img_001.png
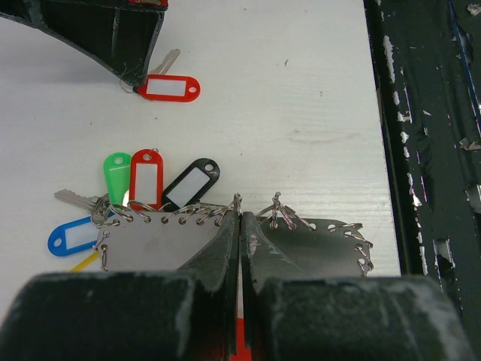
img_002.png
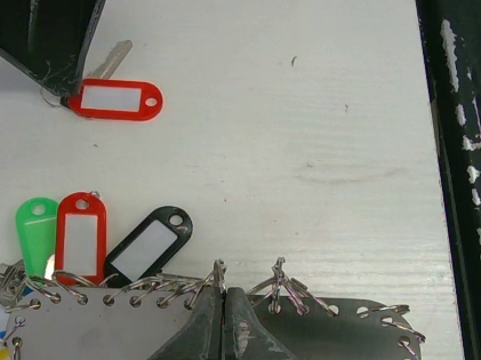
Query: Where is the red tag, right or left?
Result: left
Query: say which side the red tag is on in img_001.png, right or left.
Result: left
